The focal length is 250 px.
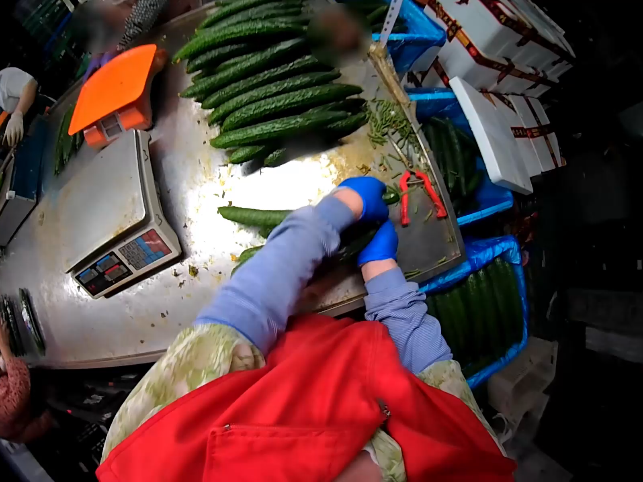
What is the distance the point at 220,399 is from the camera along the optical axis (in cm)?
13.9

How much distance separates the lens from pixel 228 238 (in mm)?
488

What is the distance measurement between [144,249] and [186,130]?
299 mm

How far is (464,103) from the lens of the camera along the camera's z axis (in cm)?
59.9

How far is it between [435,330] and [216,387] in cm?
30.8

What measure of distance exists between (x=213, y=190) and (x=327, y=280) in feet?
1.03

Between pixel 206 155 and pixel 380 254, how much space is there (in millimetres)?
427

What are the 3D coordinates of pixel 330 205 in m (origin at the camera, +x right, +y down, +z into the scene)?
(0.012, -0.048, 0.333)

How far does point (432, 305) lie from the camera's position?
554 mm

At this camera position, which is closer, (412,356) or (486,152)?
(412,356)

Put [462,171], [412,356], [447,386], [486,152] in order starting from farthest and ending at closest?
[462,171] → [486,152] → [412,356] → [447,386]

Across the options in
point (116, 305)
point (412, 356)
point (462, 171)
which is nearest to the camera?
point (412, 356)

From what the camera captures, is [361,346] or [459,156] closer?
[361,346]

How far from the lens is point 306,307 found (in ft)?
1.60

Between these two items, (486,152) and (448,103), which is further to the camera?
(448,103)

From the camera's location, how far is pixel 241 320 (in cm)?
24.3

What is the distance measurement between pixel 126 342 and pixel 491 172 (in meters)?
1.11

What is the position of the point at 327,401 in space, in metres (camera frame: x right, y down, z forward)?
(0.006, 0.137, 0.179)

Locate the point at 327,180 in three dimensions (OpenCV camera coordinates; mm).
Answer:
(12, -125, 501)

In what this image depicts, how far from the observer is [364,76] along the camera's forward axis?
1.738ft

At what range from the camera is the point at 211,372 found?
167 millimetres

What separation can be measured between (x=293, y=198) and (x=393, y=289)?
10.75 inches

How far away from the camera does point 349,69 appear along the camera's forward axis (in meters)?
0.52
